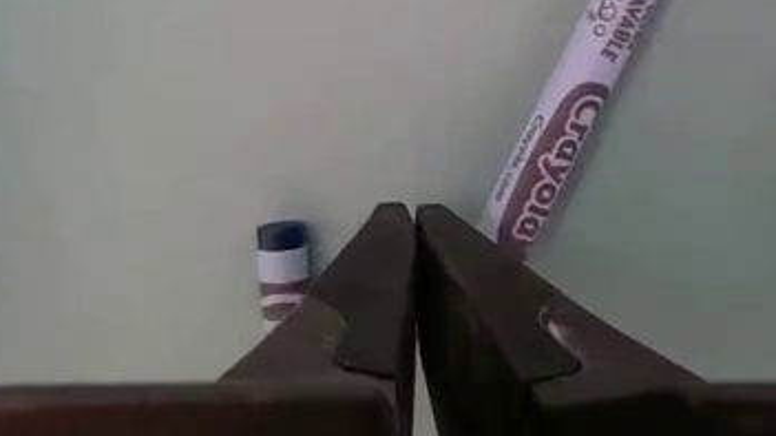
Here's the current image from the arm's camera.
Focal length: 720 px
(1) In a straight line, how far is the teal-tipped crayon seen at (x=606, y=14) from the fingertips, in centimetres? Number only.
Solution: 4.3
